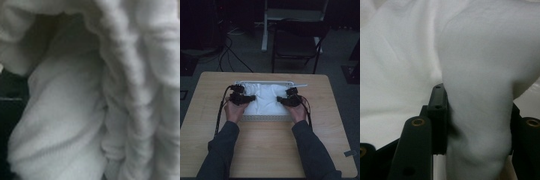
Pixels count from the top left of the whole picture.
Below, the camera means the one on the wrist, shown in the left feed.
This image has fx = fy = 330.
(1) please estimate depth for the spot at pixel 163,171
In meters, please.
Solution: 0.073 meters.
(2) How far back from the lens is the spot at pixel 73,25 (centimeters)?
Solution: 8.2 centimeters.
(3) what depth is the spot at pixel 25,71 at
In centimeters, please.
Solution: 8.8 centimeters.
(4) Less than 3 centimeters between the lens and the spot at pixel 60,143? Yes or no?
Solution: No.
